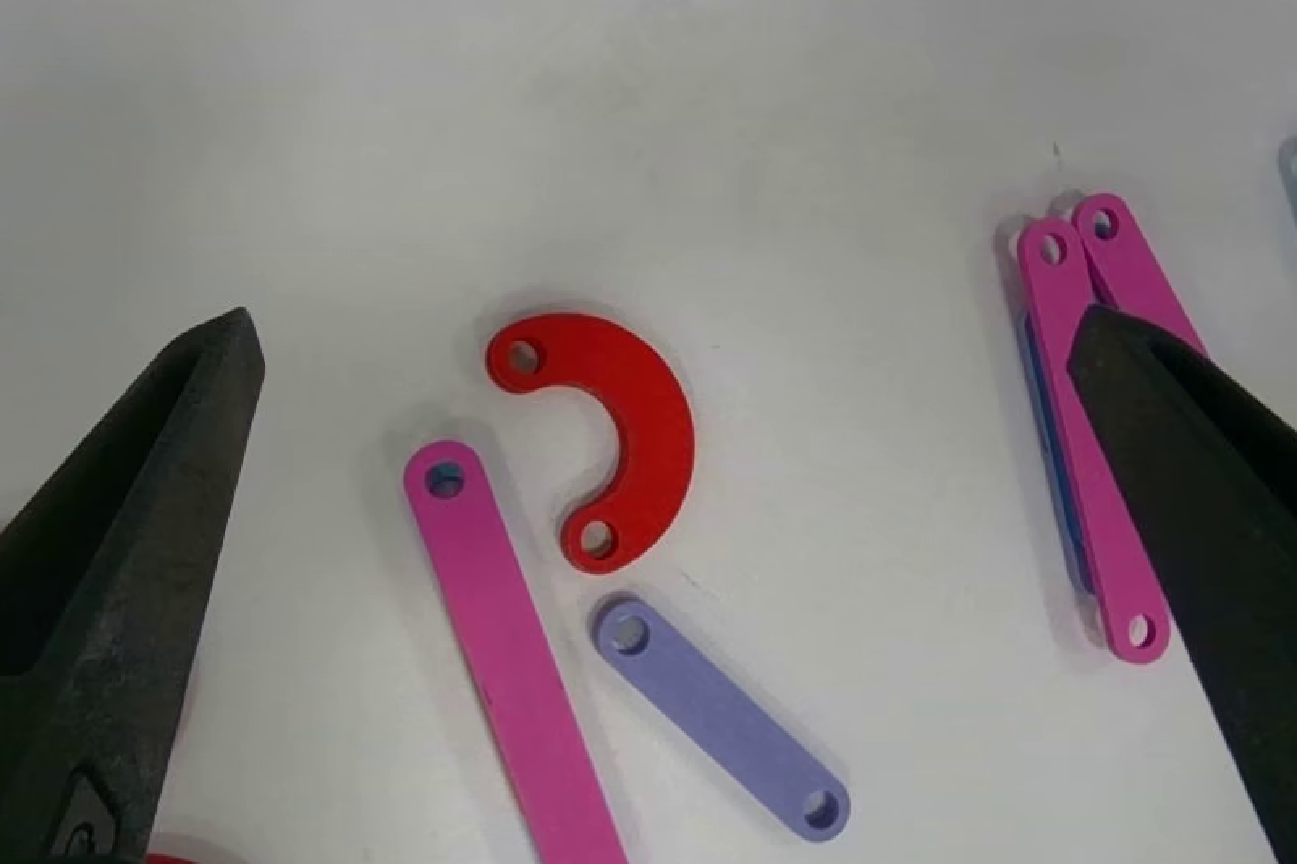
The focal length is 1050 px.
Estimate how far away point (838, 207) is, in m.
0.30
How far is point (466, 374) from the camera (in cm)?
26.9
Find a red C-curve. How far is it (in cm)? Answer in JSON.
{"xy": [557, 348], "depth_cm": 27.0}
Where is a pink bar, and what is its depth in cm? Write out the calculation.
Position in the image: (519, 688)
Edge pixels: (483, 706), (559, 678)
Size in pixels = √((559 - 483)² + (706 - 678)²) = 81 px
Actual size ≈ 2.0 cm
Distance = focal length · actual size / size in pixels = 1050 · 2.0 / 81 = 25.9 cm
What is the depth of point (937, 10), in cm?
30.8
